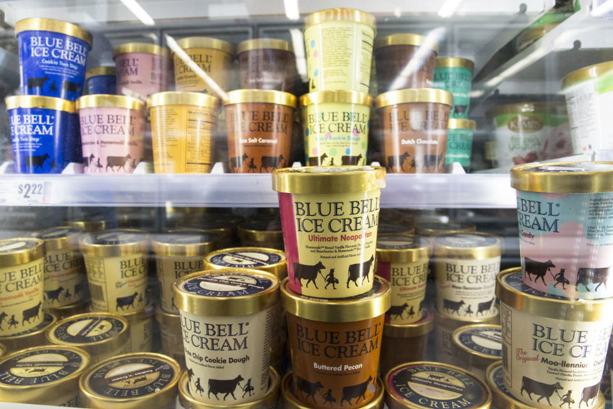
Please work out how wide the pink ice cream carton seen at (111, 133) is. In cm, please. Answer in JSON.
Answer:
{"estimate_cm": 9.8}
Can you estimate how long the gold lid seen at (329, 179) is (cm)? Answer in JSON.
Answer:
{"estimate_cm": 10.3}
